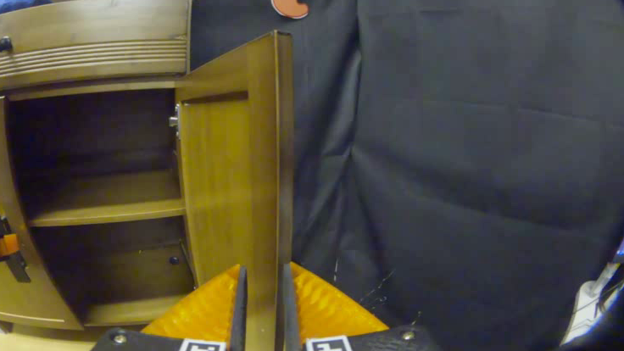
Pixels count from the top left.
farther object (the surface at x=302, y=293 | the surface at x=337, y=320)	the surface at x=302, y=293
the surface at x=360, y=189 to the surface at x=396, y=219 straight line	7.9 in
d(the surface at x=302, y=293, the surface at x=286, y=11)	39.6 in
the surface at x=286, y=11 depth estimate	31.9 in
depth to the surface at x=317, y=156	39.8 in
